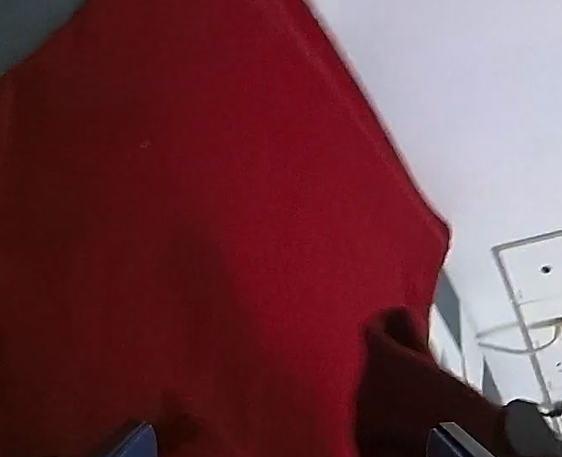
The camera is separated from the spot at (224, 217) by 13.3 inches.
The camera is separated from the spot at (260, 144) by 15.4 inches.
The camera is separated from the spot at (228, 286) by 12.8 inches.
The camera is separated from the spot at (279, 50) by 17.4 inches.
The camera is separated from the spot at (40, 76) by 9.8 inches.
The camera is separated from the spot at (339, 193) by 18.6 inches.
